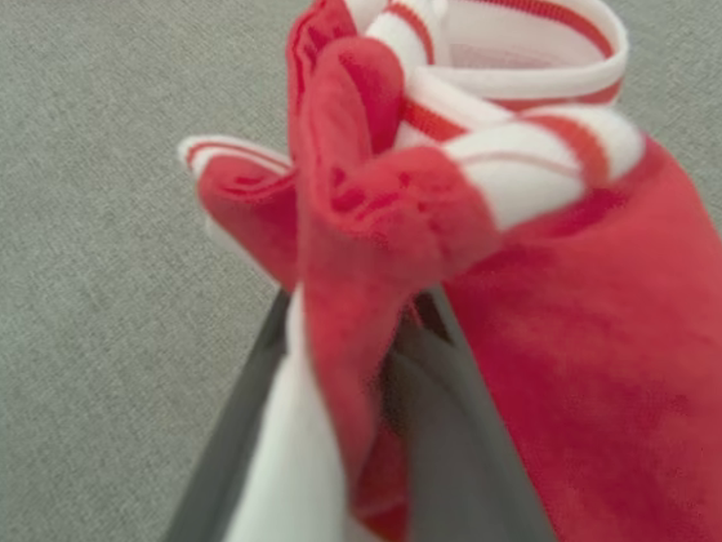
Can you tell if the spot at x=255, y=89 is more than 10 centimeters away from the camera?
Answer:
Yes
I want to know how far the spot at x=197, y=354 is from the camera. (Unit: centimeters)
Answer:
20.2 centimeters
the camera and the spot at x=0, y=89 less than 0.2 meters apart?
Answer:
No
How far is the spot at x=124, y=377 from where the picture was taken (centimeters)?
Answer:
20.3 centimeters
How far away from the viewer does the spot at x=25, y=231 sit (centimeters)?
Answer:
23.5 centimeters
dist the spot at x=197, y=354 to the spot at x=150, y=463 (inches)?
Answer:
1.3 inches
